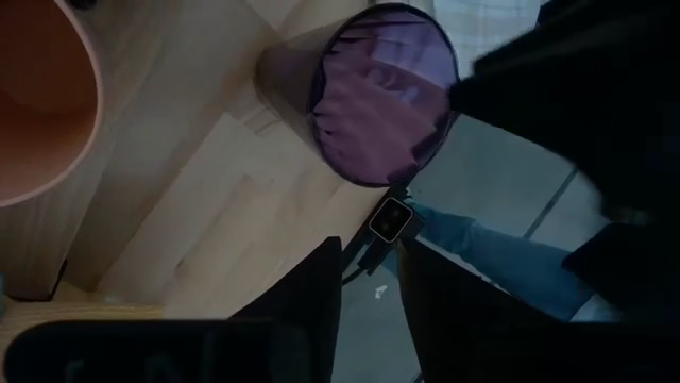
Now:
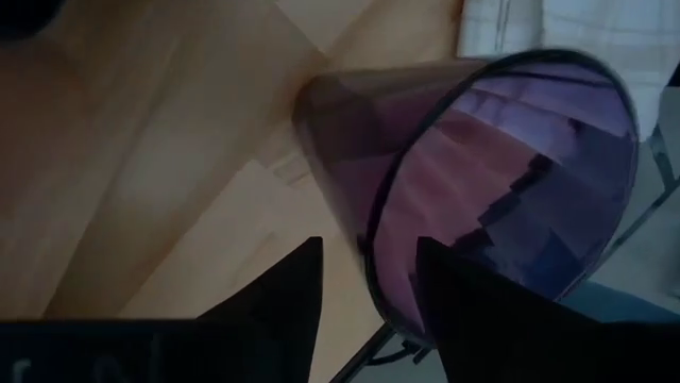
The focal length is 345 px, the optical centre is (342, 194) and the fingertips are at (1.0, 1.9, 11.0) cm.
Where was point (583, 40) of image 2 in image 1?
[466, 14]
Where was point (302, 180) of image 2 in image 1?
[267, 129]
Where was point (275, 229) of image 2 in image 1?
[249, 171]
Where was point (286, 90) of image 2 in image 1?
[247, 59]
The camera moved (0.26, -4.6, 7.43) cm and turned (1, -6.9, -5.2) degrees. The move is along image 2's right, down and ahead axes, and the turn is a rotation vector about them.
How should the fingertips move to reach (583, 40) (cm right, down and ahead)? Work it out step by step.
In image 1: (466, 14)
Lens distortion: small
Without the rotation = (466, 14) rotated by (-1, 6.9, 5.2) degrees = (531, 26)
Shift in x = 531 - 583 = -52 px
Pixels from centre = 531 - 342 = 189 px
Depth = (focal length × move right - pixels from centre × move ahead) / shift = (345 × 0.26 - 189 × 7.43) / (-52) = (89.7 - 1404.27) / (-52) = -1314.57 / (-52) = 25.3 cm
Right of the camera ≈ 18.0 cm
Down from the camera ≈ -11.4 cm
From the fingertips = (right, down, depth) - fingertips = (18.0, -11.4, 25.3) - (1.0, 1.9, 11.0) = (17.0, -13.3, 14.3) cm
If I closed now, would that point be between the fingertips? no
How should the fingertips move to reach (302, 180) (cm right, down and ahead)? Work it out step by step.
In image 1: (267, 129)
Lens distortion: small
Without the rotation = (267, 129) rotated by (-1, 6.9, 5.2) degrees = (315, 132)
Shift in y = 132 - 180 = -48 px
Pixels from centre = 132 - 194 = -62 px
Depth = (focal length × move down - pixels from centre × move ahead) / shift = (345 × (-4.6) - (-62) × 7.43) / (-48) = (-1587 - (-460.66)) / (-48) = -1126.34 / (-48) = 23.5 cm
Right of the camera = (x - centre x) × depth / focal length = (302 - 342) × 23.5 / 345 = -2.7 cm
Down from the camera = (y - centre y) × depth / focal length = (180 - 194) × 23.5 / 345 = -1.0 cm
From the fingertips = (right, down, depth) - fingertips = (-2.7, -1.0, 23.5) - (1.0, 1.9, 11.0) = (-3.7, -2.9, 12.5) cm
If I closed now, would that point be between the fingertips? no
